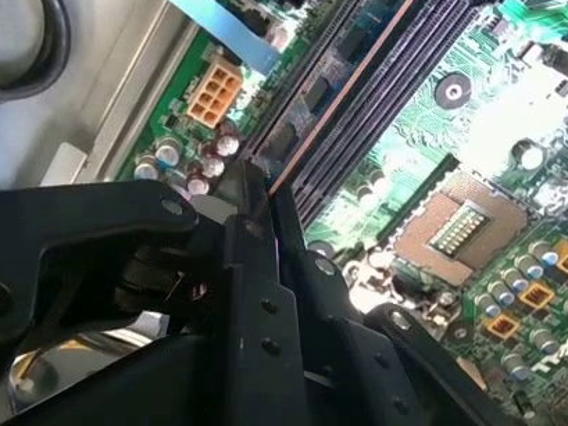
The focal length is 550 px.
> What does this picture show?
It shows a close view of a green computer circuit board inside a metal case, with a black gripper reaching over it.
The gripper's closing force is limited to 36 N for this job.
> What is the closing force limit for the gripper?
36 N
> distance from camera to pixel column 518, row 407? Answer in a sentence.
The distance between the lens and pixel column 518, row 407 is 26.0 centimeters.
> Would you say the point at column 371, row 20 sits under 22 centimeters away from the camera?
yes
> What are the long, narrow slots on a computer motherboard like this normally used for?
Holding memory modules
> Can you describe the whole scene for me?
A black mechanical gripper reaches in from the bottom of the view over a green circuit board set in a metal case. The board has long dark slots, a square socket, cylindrical capacitors and an orange-tan power connector. A flat blue ribbon or strap crosses the top, and bright light glares off parts of the board.
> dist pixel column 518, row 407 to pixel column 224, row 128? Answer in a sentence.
The straight-line distance between pixel column 518, row 407 and pixel column 224, row 128 is 19.2 centimeters.
